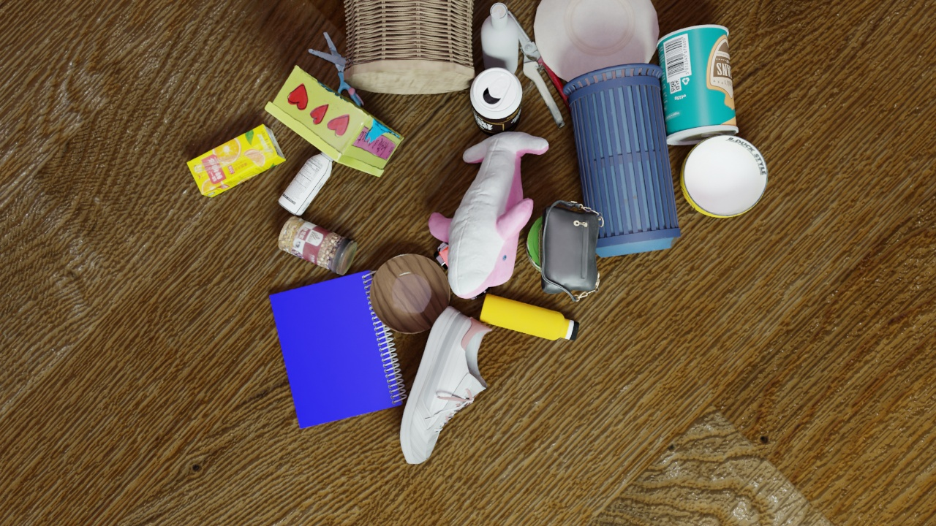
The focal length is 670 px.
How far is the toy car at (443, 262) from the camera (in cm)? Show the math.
Edges: (436, 247), (480, 295)
Real size parallel to the image plane ≈ 9.7 cm
Size in pixels = sqrt((480 - 436)^2 + (295 - 247)^2) = 65 px
Depth = focal length * real size / size in pixels = 670 * 9.7 / 65 = 100.0 cm
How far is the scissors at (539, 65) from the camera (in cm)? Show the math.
Edges: (509, 11), (561, 127)
Real size parallel to the image plane ≈ 19.5 cm
Size in pixels = sqrt((561 - 509)^2 + (127 - 11)^2) = 127 px
Depth = focal length * real size / size in pixels = 670 * 19.5 / 127 = 102.9 cm
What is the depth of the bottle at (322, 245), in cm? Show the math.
Edges: (281, 229), (352, 260)
Real size parallel to the image plane ≈ 11.8 cm
Size in pixels = sqrt((352 - 281)^2 + (260 - 229)^2) = 77 px
Depth = focal length * real size / size in pixels = 670 * 11.8 / 77 = 102.7 cm
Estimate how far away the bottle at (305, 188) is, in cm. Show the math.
Edges: (327, 155), (287, 211)
Real size parallel to the image plane ≈ 10.5 cm
Size in pixels = sqrt((327 - 287)^2 + (211 - 155)^2) = 69 px
Depth = focal length * real size / size in pixels = 670 * 10.5 / 69 = 102.0 cm
